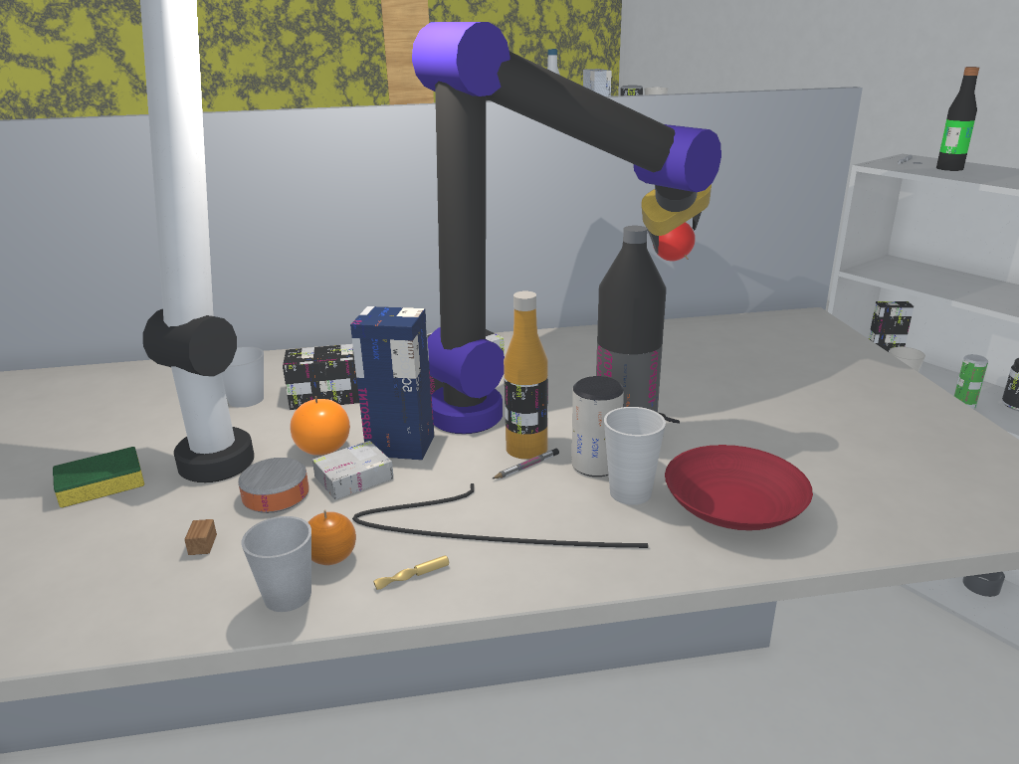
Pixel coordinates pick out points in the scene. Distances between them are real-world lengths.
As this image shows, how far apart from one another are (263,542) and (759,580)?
53.9cm

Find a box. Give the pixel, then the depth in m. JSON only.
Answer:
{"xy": [394, 380], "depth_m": 1.037}

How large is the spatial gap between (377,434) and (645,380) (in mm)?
374

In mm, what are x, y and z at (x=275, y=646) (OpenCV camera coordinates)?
(-234, 264, 777)

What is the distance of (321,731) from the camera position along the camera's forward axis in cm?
179.5

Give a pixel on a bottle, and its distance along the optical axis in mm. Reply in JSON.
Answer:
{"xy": [525, 383], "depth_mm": 1032}

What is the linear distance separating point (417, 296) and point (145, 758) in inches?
48.24

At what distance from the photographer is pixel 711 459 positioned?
1.028 metres

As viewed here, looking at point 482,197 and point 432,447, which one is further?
point 432,447

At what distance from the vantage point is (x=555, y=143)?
1.368 metres

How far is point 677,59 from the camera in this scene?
15.258 feet

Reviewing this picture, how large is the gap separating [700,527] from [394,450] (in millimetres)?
426

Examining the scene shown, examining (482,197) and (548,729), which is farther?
(548,729)

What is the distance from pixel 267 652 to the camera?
2.551 ft

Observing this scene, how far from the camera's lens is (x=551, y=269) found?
4.814ft

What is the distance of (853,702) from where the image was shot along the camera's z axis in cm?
183.7

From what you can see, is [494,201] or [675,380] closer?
[675,380]

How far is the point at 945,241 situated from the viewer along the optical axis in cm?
206.7

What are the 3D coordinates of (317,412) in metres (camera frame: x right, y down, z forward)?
(-0.263, 0.042, 1.068)
